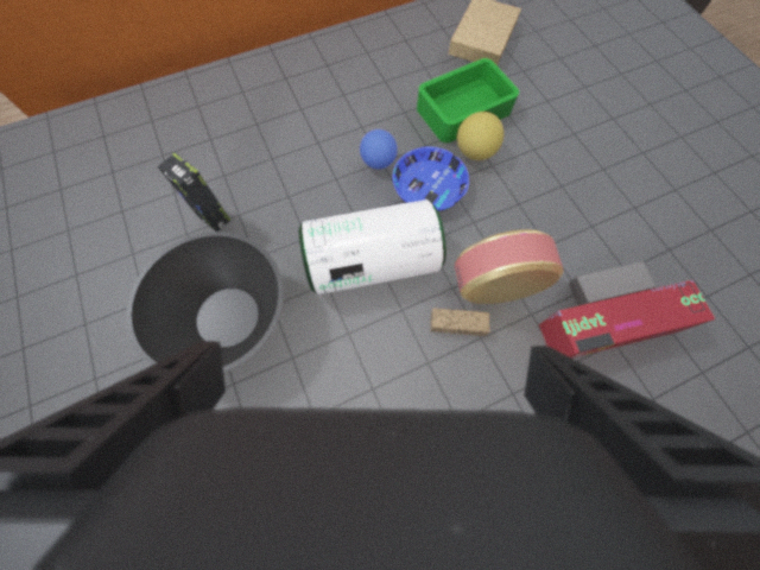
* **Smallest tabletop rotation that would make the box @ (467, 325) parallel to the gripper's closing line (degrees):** 4
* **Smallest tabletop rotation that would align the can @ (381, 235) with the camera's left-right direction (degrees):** 12
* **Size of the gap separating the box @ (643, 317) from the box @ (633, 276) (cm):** 0.5
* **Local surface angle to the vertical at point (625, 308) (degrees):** 90
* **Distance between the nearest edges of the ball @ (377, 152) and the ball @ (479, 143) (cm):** 6.6
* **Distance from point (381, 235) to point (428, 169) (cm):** 14.1
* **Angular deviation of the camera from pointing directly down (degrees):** 22
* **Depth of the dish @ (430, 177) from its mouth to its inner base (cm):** 1.3
